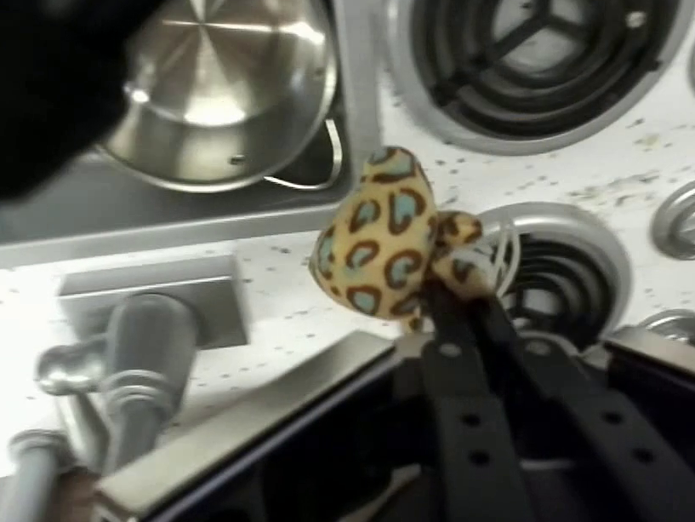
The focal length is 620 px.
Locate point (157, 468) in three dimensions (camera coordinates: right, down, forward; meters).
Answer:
(-0.027, 0.030, 0.091)

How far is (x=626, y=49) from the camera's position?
0.266 m

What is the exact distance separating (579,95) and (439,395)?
8.35 inches

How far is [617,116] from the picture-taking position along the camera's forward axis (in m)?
0.291

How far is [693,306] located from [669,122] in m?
0.136

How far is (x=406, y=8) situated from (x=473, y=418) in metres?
0.200

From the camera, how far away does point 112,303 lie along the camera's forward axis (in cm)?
35.8

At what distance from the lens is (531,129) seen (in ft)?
0.939

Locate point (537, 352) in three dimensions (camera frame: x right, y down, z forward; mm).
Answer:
(39, 19, 129)

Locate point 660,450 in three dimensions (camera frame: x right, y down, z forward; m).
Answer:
(0.047, 0.028, 0.092)

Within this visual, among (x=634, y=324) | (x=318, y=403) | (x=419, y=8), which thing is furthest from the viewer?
(x=634, y=324)

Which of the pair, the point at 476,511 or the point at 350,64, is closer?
the point at 476,511

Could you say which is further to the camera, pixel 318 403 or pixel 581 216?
pixel 581 216

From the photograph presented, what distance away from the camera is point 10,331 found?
371mm

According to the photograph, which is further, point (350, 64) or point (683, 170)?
point (683, 170)

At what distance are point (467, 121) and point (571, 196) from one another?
0.277 ft

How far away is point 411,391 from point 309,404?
2.4cm

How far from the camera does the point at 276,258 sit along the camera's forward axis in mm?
346

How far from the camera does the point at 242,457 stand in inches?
3.73

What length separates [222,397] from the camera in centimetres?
41.1

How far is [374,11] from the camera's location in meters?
0.263

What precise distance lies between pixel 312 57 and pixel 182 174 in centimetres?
8.6

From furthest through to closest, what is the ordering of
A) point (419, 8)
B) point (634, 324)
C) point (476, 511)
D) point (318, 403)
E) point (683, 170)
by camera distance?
point (634, 324) > point (683, 170) > point (419, 8) > point (318, 403) > point (476, 511)
